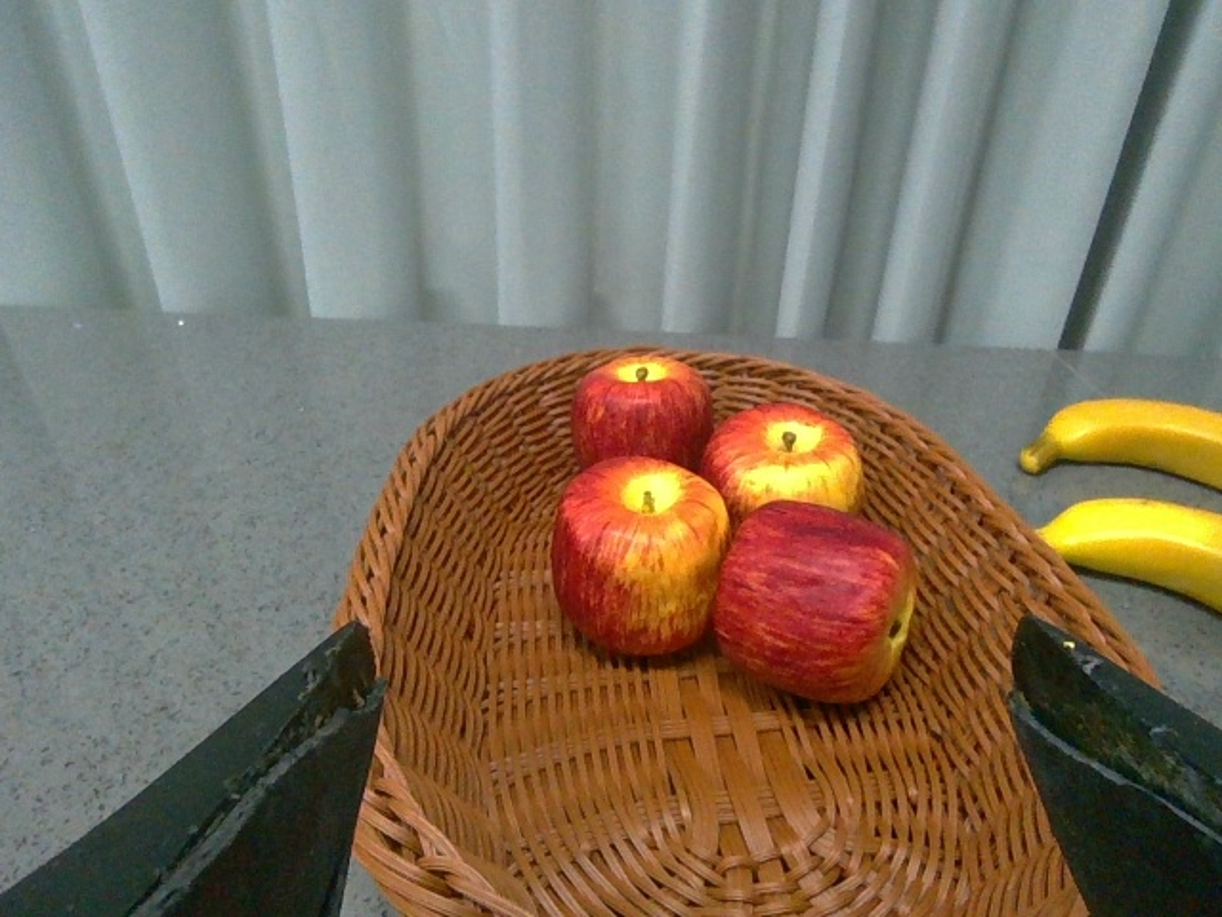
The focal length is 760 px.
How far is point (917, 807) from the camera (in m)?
0.24
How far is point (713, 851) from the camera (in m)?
0.23
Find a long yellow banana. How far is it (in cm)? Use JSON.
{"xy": [1156, 543], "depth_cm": 34.8}
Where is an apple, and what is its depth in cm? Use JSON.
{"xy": [816, 591], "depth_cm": 24.2}
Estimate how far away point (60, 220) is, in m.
0.64
